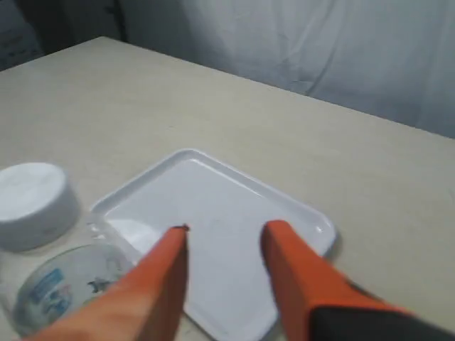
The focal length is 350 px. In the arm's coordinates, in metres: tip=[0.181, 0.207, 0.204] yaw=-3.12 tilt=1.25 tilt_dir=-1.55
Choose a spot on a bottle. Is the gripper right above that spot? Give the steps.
Bottle: pixel (38, 241)
Where the gripper would land: below the image
Offset right in the image ≈ -0.083 m
Offset up in the image ≈ 0.026 m
Image right, in the arm's axes = (cos(yaw), sin(yaw)) = (cos(-3.12), sin(-3.12)) = (-1.000, -0.022)
Image up, in the arm's axes = (-sin(yaw), cos(yaw)) = (0.022, -1.000)
Move = offset right * image right + offset up * image up = -0.083 * (-1.000, -0.022) + 0.026 * (0.022, -1.000) = (0.084, -0.024) m
New position = tip + move = (0.181, 0.207) + (0.084, -0.024) = (0.265, 0.183) m
Length of the move = sqrt(0.084^2 + (-0.024)^2) = 0.087 m
Lined up (within 0.02 m)? 0.087 >= 0.02, so no
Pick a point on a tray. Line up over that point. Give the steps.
Tray: pixel (220, 214)
Where the gripper would land: below the image
Offset right in the image ≈ -0.003 m
Offset up in the image ≈ 0.226 m
Image right, in the arm's axes = (cos(yaw), sin(yaw)) = (cos(-3.12), sin(-3.12)) = (-1.000, -0.022)
Image up, in the arm's axes = (-sin(yaw), cos(yaw)) = (0.022, -1.000)
Move = offset right * image right + offset up * image up = -0.003 * (-1.000, -0.022) + 0.226 * (0.022, -1.000) = (0.008, -0.226) m
New position = tip + move = (0.181, 0.207) + (0.008, -0.226) = (0.189, -0.019) m
Length of the move = sqrt(0.008^2 + (-0.226)^2) = 0.226 m
Lined up before the move (within 0.02 m)? 0.226 >= 0.02, so no
